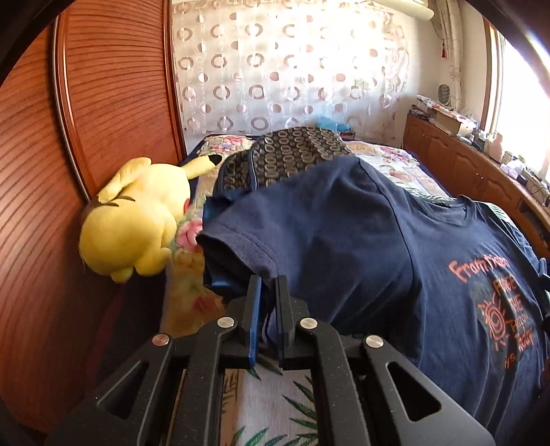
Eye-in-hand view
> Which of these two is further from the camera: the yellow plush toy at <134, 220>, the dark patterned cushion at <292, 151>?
The yellow plush toy sits farther back.
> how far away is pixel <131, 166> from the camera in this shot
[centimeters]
46.0 cm, roughly.
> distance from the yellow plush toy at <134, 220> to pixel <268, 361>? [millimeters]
They're about 387 mm apart.
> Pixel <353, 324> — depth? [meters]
Roughly 0.135 m from the viewpoint.
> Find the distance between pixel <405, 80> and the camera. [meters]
1.348 m from the camera.
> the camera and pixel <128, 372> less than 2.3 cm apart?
no
